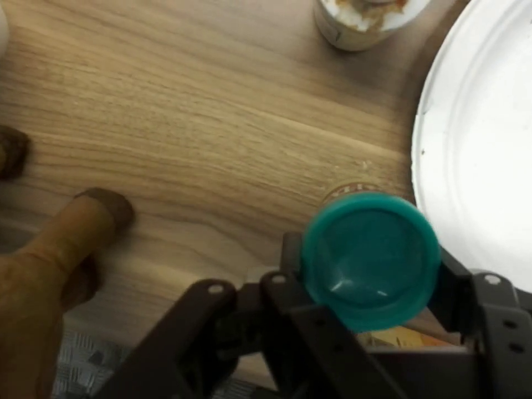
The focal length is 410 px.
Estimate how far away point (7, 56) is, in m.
0.22
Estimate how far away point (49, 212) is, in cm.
24.4
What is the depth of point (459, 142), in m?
0.21
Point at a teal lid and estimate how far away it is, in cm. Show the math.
Pixel: (369, 240)
Edges: (321, 210), (421, 310)
Size in pixels = sqrt((421 - 321)**2 + (310 - 210)**2) = 141 px
True size ~ 5.0 cm
Distance from the camera = focal length * true size / size in pixels = 410 * 5.0 / 141 = 14.5 cm
